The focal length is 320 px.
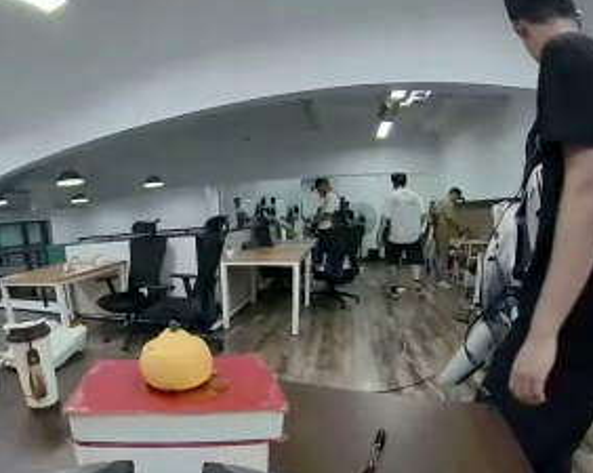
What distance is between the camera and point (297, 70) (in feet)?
9.284

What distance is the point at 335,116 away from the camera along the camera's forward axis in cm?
634.3

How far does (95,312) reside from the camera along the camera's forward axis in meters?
2.908

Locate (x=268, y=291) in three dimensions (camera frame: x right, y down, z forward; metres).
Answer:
(-0.391, 0.787, 4.696)

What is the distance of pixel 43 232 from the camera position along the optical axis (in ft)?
14.414

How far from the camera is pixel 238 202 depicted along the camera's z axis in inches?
231.40

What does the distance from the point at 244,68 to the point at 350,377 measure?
2.721m

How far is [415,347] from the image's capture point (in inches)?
116.01

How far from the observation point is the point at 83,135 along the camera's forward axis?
307.0cm

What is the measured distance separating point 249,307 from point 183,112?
2.403 meters

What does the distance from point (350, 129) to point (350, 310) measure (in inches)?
146.36

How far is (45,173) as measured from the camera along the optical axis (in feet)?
15.133

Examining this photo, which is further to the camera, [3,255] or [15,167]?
[3,255]

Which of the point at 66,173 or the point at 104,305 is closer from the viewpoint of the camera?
the point at 104,305

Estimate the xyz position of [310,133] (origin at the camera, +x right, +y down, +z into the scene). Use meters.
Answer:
(0.309, -1.926, 6.326)

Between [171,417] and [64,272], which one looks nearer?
[171,417]

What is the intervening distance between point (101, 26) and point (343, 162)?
4644 millimetres
